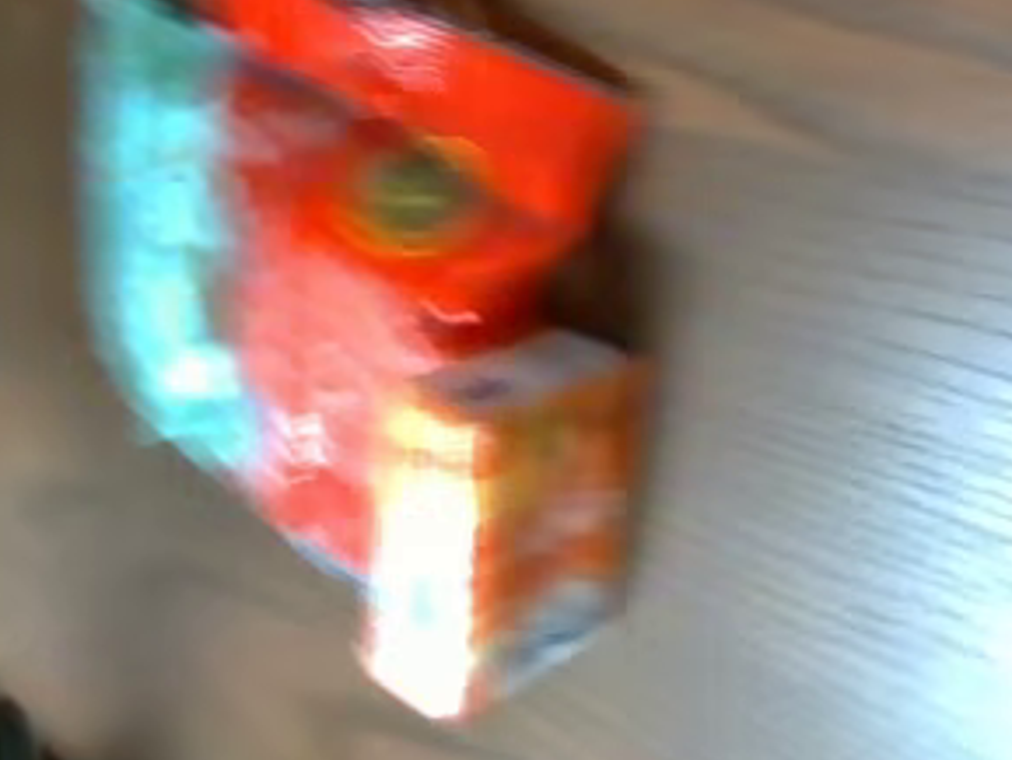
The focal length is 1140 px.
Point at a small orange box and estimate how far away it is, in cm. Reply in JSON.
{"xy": [509, 432], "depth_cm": 21.8}
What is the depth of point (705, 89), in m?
0.22
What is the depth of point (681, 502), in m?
0.25
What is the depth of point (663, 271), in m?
0.23
